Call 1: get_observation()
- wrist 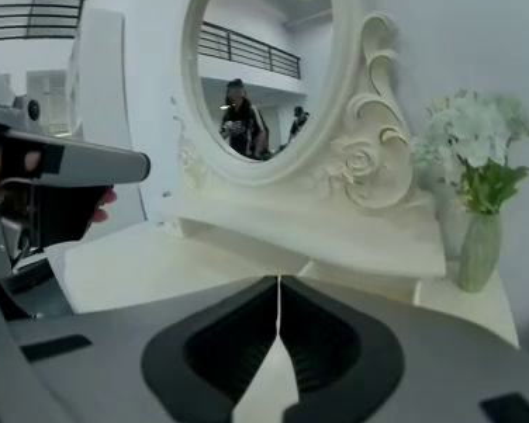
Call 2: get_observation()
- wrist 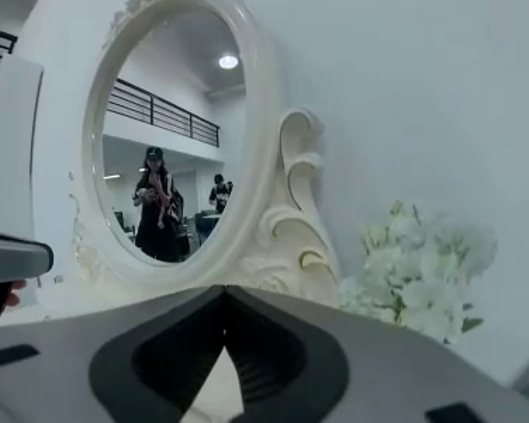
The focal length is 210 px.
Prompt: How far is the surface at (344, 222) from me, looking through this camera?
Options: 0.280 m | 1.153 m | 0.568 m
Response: 0.280 m

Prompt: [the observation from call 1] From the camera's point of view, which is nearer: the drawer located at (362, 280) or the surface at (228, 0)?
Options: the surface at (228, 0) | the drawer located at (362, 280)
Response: the drawer located at (362, 280)

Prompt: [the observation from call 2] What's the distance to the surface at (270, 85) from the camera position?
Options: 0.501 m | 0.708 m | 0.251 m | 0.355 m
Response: 0.251 m

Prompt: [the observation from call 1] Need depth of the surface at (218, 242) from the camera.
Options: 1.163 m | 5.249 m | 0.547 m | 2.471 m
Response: 0.547 m

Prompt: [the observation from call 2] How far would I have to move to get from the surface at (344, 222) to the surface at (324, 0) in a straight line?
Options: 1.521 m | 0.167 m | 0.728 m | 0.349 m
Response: 0.349 m

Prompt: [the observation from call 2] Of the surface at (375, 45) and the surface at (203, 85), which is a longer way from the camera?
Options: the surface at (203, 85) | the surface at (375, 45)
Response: the surface at (203, 85)

